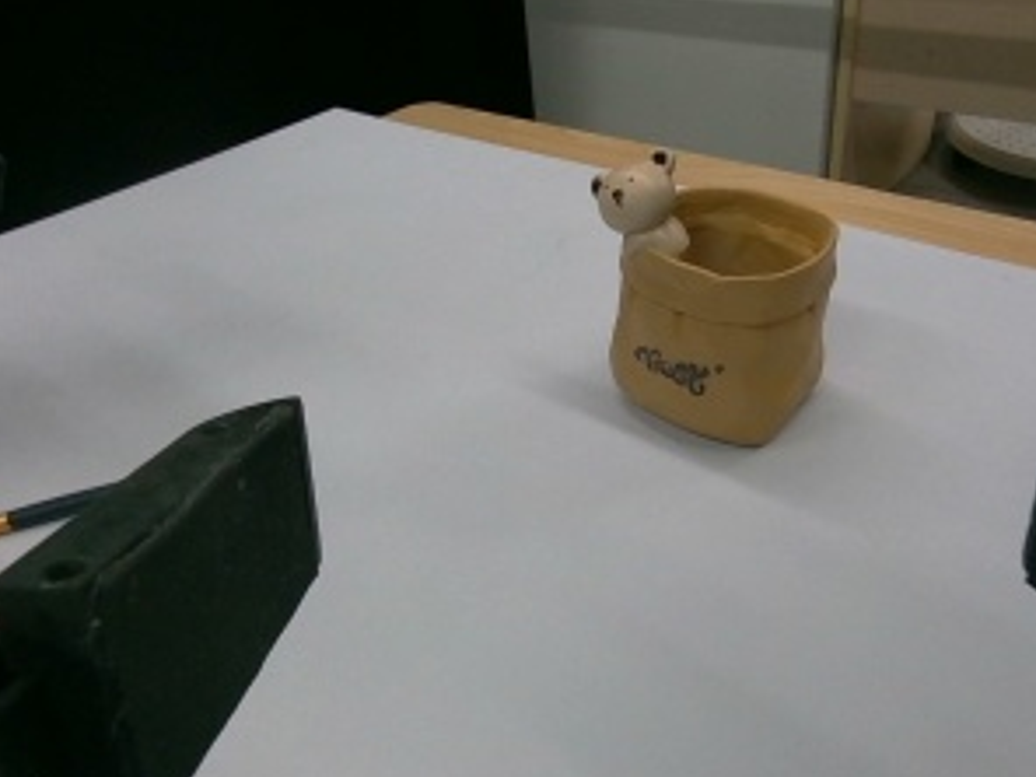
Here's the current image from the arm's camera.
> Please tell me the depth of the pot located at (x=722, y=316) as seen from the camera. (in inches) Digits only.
10.1
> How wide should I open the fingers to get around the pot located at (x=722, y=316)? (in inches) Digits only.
2.9
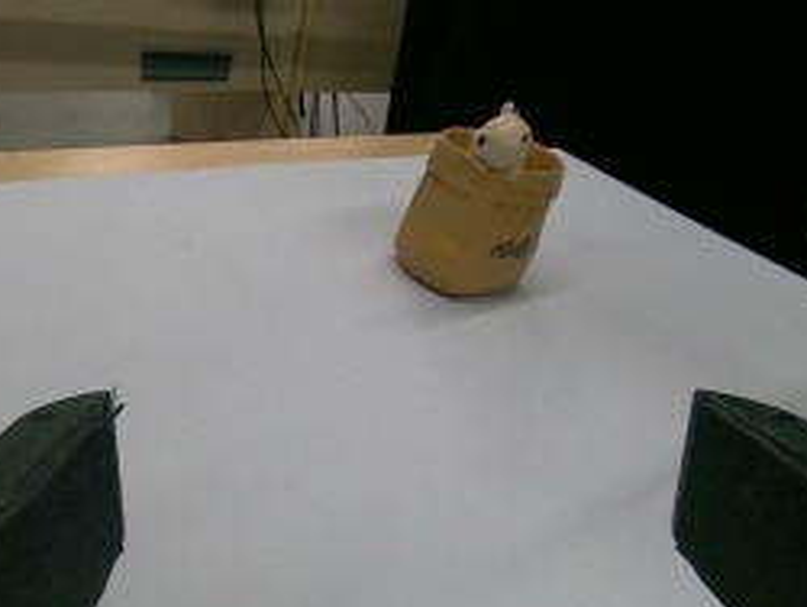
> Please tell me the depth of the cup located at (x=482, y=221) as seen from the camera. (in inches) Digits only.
14.8
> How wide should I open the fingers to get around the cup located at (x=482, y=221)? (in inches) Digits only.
2.8
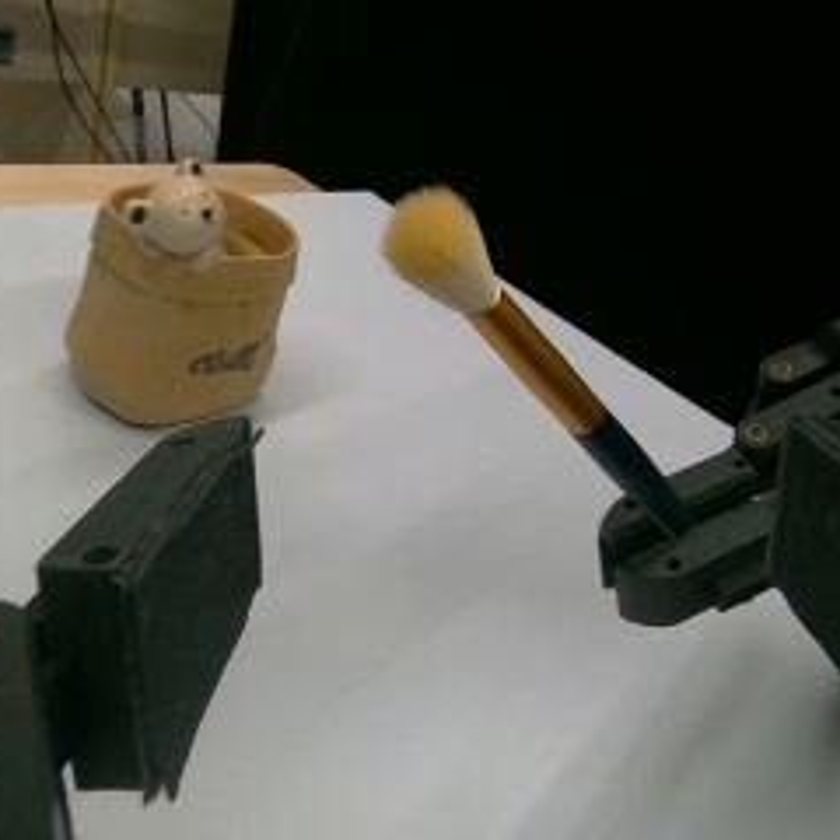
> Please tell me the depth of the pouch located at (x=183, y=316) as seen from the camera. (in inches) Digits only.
11.0
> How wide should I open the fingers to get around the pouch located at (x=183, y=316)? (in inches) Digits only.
2.9
